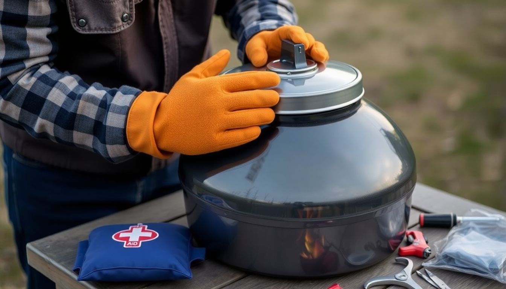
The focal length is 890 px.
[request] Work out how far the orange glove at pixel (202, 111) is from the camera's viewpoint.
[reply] 4.6 ft.
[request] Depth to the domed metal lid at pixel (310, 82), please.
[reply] 4.8 ft.
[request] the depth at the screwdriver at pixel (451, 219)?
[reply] 5.2 ft.
